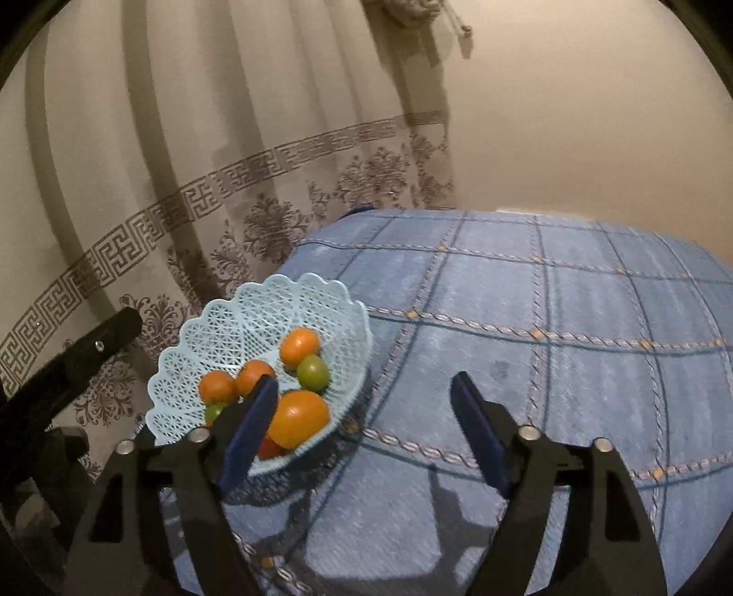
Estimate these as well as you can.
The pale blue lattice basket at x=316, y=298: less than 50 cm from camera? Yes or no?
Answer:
yes
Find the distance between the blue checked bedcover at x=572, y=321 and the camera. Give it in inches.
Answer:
8.7 in
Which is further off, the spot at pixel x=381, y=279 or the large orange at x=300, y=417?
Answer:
the spot at pixel x=381, y=279
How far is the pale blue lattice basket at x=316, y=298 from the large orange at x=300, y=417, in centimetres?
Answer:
14.1 cm
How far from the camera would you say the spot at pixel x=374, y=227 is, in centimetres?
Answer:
47.1 cm
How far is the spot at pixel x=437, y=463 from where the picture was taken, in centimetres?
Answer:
16.5 cm
